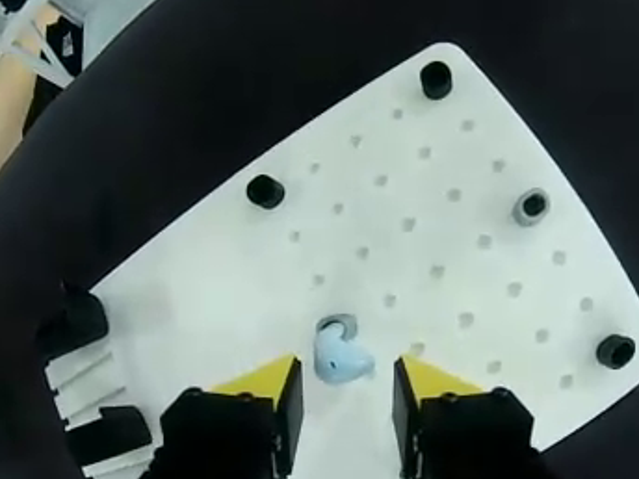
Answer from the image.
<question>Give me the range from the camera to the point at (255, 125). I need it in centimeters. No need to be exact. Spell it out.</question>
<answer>Eighteen centimetres.</answer>
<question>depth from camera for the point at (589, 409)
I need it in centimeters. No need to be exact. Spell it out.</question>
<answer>Eleven centimetres.</answer>
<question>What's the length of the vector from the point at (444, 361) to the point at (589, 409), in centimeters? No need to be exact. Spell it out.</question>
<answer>Six centimetres.</answer>
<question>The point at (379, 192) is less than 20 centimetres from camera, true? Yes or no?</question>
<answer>Yes.</answer>
